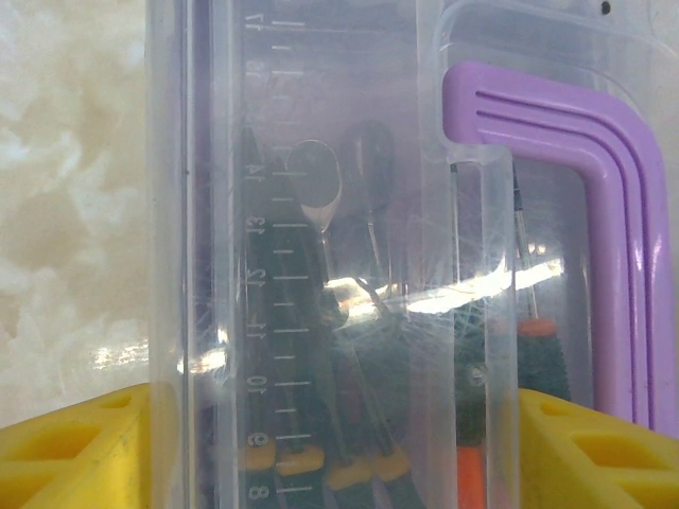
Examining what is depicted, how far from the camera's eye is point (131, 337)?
0.194 m

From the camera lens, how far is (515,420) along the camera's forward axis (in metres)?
0.089

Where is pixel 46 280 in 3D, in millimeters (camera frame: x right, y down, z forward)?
(-132, 10, 191)

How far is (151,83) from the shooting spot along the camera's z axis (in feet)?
0.637

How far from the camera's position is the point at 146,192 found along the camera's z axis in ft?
0.643

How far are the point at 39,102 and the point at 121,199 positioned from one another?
2.30 inches

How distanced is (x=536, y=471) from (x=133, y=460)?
78 mm

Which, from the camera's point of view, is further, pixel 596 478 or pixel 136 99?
pixel 136 99

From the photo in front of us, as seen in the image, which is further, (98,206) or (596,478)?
(98,206)

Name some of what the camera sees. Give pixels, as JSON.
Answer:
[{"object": "tool kit", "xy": [350, 159]}, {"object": "purple handle", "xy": [621, 212]}]

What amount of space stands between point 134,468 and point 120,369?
0.131 m

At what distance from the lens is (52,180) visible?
19.2cm

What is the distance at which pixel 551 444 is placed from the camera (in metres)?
0.074

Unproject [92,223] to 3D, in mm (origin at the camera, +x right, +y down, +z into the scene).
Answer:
(-112, -16, 193)

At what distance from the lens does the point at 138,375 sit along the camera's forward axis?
0.194 meters

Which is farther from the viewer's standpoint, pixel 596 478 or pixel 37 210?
pixel 37 210

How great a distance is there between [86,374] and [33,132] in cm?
11.5

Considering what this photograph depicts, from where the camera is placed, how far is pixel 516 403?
0.292ft
